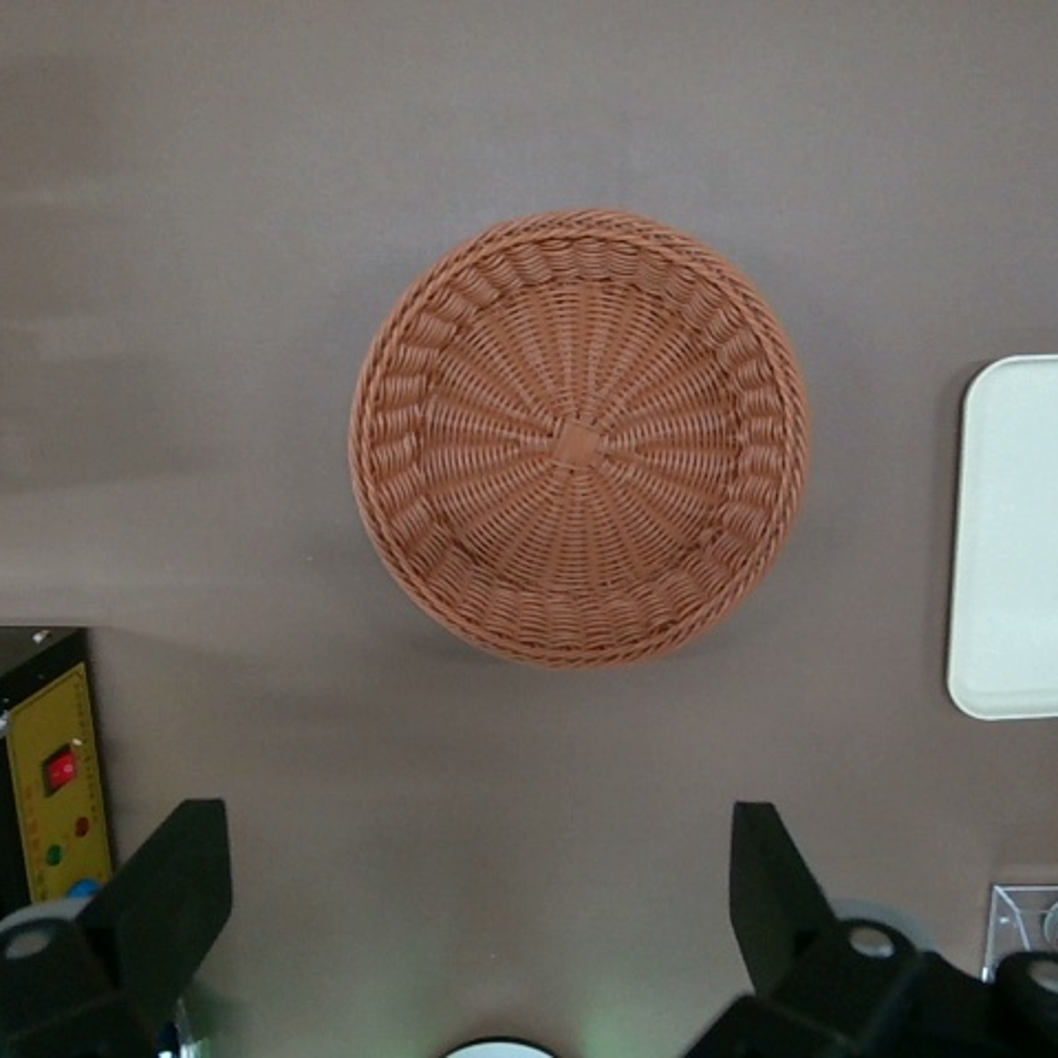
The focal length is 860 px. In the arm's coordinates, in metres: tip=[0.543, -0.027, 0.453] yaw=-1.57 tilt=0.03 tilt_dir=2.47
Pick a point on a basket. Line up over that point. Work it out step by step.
Basket: pixel (583, 437)
Spot straight below the gripper: (541, 496)
Offset right in the image ≈ 0.029 m
Offset up in the image ≈ 0.040 m
Image right, in the arm's axes = (cos(yaw), sin(yaw)) = (cos(-1.57), sin(-1.57)) = (0.001, -1.000)
Image up, in the arm's axes = (-sin(yaw), cos(yaw)) = (1.000, 0.001)
Move = offset right × image right + offset up × image up = 0.029 × (0.001, -1.000) + 0.040 × (1.000, 0.001) = (0.040, -0.029) m
Target = tip + move = (0.543, -0.027) + (0.040, -0.029) = (0.583, -0.056) m
Length of the move = √(0.040² + (-0.029)²) = 0.049 m
Lined up already (within 0.02 m)? 0.049 ≥ 0.02, so no
